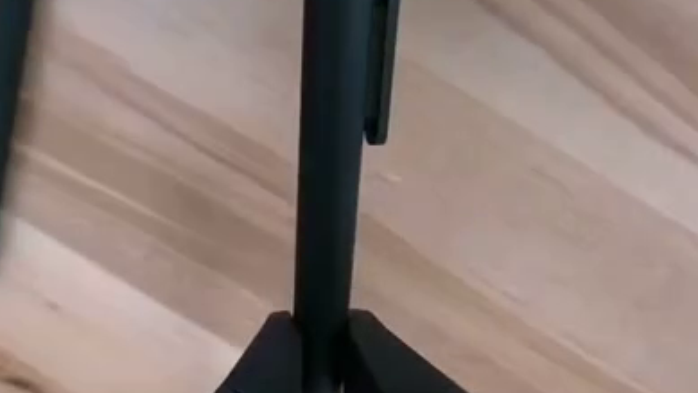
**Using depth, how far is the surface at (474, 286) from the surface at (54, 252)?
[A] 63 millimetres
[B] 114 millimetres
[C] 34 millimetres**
[B] 114 millimetres

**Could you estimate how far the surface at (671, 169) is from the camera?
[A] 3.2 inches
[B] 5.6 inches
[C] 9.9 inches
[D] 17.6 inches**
[B] 5.6 inches

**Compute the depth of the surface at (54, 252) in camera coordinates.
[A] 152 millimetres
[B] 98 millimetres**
[A] 152 millimetres

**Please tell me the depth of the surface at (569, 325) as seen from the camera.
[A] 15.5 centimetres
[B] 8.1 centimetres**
[A] 15.5 centimetres

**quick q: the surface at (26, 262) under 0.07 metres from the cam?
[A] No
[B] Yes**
[A] No

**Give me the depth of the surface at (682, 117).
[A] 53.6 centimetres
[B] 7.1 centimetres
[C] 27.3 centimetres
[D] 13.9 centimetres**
[D] 13.9 centimetres

